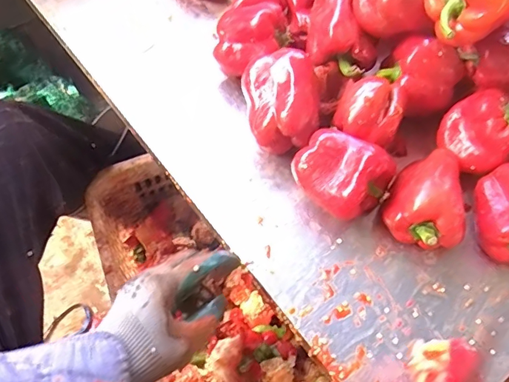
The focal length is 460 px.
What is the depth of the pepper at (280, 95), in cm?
53.4
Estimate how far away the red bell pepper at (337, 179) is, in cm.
50.4
